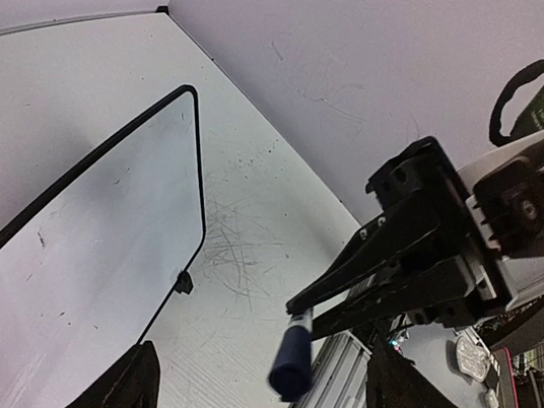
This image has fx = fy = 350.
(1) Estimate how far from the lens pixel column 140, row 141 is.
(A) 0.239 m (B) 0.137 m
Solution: (A)
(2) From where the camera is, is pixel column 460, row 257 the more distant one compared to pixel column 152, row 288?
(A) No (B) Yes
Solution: (A)
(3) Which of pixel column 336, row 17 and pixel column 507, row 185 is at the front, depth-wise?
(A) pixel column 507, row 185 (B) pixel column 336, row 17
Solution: (A)
